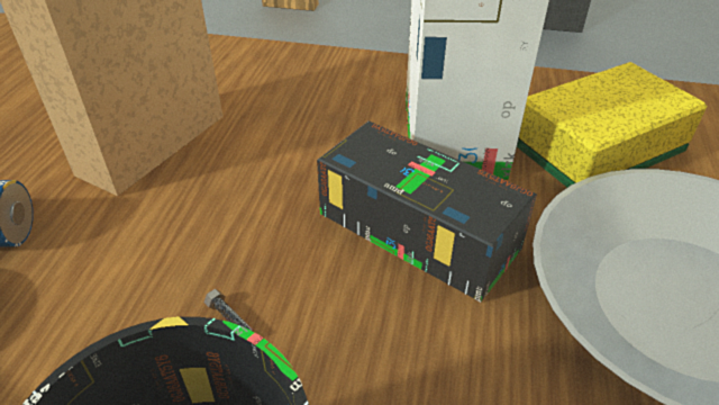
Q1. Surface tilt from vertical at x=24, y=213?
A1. Approximately 5 degrees

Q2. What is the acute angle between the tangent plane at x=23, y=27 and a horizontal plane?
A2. Approximately 90 degrees

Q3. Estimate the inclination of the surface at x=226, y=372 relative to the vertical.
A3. Approximately 1 degree

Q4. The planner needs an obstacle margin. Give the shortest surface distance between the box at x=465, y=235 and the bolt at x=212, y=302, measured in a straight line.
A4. Approximately 2.8 in

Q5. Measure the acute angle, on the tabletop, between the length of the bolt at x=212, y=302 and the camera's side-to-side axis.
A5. Approximately 46 degrees

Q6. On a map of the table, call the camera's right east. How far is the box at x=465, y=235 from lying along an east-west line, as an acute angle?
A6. Approximately 38 degrees

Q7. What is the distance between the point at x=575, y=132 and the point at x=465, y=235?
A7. Approximately 4.2 in

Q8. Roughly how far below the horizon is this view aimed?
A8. Approximately 42 degrees

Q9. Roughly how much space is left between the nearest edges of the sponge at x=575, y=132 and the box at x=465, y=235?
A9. Approximately 2.2 in

